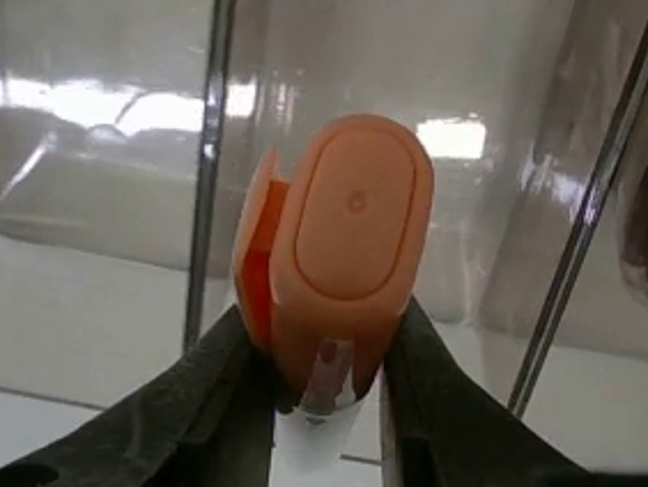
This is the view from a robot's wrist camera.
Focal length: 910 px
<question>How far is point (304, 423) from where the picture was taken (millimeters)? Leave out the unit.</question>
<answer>135</answer>
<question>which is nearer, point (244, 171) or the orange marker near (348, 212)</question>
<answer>orange marker near (348, 212)</answer>
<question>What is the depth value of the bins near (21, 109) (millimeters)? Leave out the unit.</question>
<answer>255</answer>
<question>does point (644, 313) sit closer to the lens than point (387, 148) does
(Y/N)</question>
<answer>N</answer>
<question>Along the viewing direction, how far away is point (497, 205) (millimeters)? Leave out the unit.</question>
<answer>256</answer>
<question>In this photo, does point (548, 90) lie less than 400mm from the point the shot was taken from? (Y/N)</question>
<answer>Y</answer>
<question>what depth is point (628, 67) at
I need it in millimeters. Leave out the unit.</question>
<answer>229</answer>
